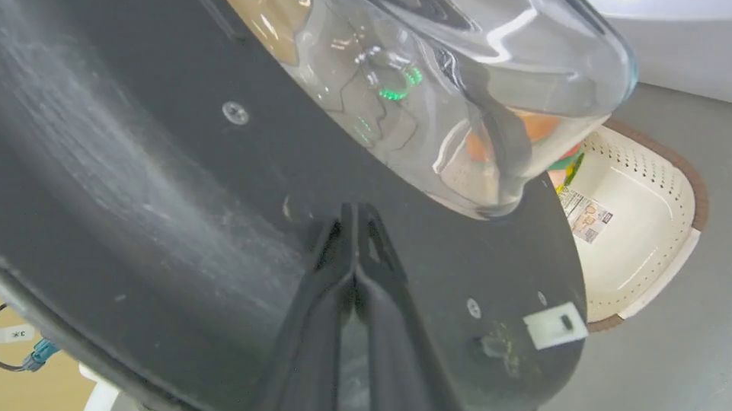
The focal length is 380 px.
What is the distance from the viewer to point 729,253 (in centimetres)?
47.2

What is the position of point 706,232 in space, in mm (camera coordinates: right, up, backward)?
(431, -34, -483)

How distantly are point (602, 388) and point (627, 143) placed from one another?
0.34 meters

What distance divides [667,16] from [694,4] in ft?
0.08

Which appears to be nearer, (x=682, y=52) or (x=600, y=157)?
(x=682, y=52)

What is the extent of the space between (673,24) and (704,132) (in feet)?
0.76

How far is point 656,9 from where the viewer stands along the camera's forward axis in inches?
13.09

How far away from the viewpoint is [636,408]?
0.51 meters

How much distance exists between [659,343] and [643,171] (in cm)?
23.4

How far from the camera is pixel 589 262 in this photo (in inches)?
21.72

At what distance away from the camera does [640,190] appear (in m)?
0.50

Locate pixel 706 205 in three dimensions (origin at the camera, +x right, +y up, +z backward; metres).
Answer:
(0.428, 0.000, -0.478)

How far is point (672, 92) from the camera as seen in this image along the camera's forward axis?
509 millimetres

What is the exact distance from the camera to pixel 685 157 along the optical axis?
0.50m

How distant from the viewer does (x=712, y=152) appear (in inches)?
19.08

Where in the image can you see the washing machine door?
(89,150)

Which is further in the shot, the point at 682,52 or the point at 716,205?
the point at 716,205
